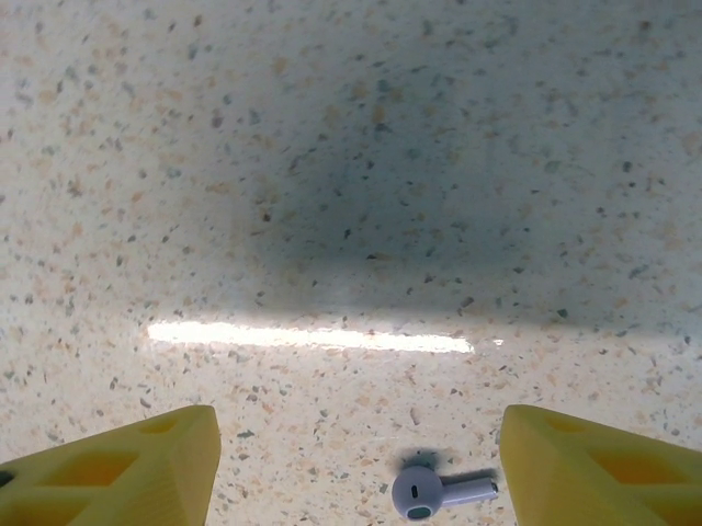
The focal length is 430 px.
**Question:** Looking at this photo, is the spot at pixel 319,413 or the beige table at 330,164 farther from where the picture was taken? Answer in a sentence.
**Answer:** The spot at pixel 319,413 sits farther back.

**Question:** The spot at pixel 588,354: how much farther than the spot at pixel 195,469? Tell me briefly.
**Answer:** Around 37 mm, I think.

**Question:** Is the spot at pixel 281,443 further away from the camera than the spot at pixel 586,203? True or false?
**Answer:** true

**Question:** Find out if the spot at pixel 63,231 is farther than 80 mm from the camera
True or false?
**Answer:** true

